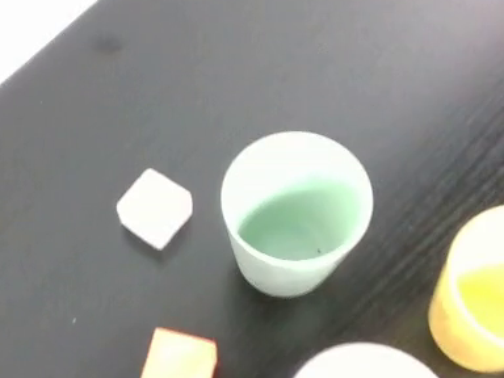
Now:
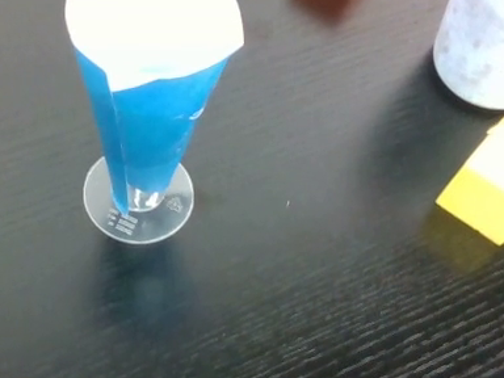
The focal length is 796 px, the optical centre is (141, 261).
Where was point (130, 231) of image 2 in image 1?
out of view
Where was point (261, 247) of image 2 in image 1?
out of view
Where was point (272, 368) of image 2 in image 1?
out of view
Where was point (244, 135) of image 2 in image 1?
out of view
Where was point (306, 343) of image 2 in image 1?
out of view
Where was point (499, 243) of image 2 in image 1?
out of view
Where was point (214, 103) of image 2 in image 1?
out of view
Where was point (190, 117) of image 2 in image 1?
out of view
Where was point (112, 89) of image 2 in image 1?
out of view
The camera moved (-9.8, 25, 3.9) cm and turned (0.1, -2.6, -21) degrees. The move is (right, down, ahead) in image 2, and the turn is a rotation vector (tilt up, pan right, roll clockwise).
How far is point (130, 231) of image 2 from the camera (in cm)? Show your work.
Same point in image 1: out of view, so can't triangulate
Estimated depth: about 37.9 cm
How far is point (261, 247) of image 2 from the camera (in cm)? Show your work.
Same point in image 1: out of view, so can't triangulate
Estimated depth: about 38.0 cm
